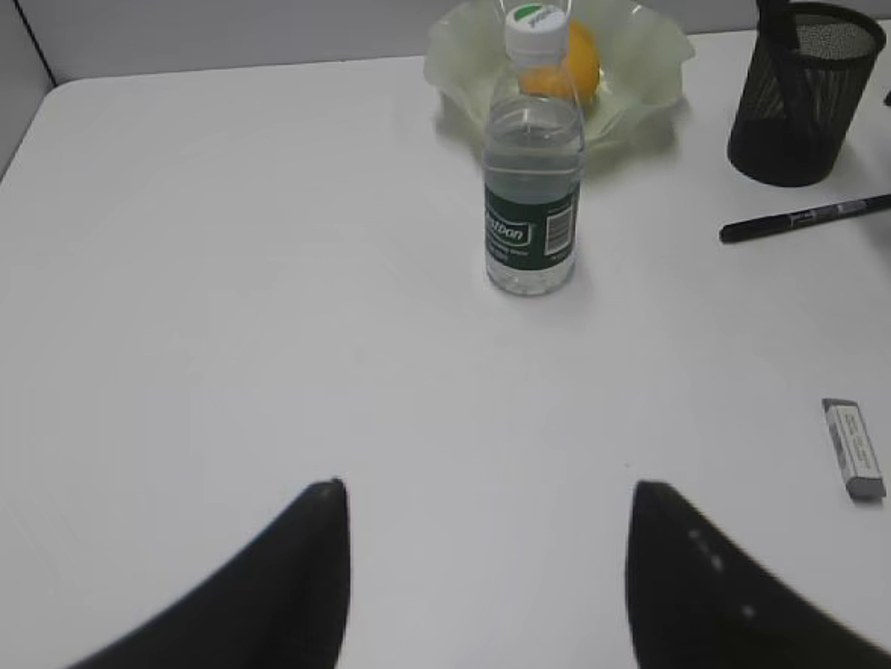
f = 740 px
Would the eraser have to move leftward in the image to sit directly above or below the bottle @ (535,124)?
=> yes
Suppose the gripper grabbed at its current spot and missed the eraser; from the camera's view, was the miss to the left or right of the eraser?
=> left
